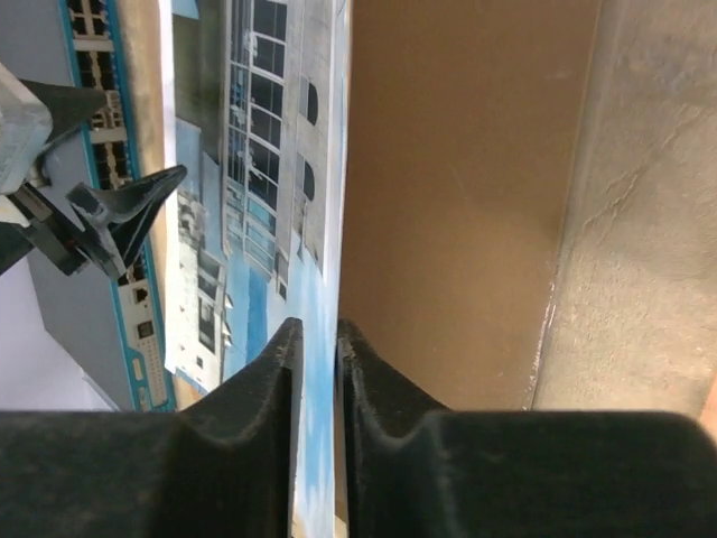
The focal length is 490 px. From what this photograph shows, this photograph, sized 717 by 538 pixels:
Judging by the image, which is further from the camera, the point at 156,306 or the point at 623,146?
the point at 156,306

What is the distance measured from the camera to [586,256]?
0.577ft

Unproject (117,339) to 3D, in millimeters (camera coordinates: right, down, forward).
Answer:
(-226, 65, 438)

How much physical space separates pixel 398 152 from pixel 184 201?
0.620 ft

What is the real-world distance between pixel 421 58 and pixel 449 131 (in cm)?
3.1

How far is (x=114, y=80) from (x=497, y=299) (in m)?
0.343

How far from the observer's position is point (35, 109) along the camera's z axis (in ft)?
0.540

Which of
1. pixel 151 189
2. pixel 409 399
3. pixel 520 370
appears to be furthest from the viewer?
pixel 151 189

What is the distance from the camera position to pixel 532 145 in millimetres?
177

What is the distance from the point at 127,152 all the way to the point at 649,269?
1.244ft

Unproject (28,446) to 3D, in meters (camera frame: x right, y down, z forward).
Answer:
(-0.022, 0.012, 0.031)

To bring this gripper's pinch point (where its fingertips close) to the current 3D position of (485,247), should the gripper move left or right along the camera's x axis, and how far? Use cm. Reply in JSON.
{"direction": "right", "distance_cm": 6.3}

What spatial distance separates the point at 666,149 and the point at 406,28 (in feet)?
0.342

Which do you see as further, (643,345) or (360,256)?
(360,256)

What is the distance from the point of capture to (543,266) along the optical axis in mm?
186

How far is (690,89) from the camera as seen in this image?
5.76 inches

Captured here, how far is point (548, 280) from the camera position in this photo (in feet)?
0.612

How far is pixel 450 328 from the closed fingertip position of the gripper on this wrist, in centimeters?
9.1

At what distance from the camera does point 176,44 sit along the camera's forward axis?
299 mm

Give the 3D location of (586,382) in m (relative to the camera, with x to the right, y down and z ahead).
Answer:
(0.086, 0.043, 0.189)

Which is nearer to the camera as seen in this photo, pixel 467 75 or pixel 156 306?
pixel 467 75

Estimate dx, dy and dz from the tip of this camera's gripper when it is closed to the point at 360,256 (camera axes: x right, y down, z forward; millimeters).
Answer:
(13, -24, 99)

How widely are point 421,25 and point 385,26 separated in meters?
0.018

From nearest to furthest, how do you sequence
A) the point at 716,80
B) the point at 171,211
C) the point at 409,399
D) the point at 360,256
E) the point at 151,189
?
the point at 409,399 < the point at 716,80 < the point at 360,256 < the point at 151,189 < the point at 171,211

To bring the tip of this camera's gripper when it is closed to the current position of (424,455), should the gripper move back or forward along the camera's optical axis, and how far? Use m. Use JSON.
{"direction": "back", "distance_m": 0.110}

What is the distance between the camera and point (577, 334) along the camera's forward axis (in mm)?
186

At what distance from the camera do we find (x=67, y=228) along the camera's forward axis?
251 mm
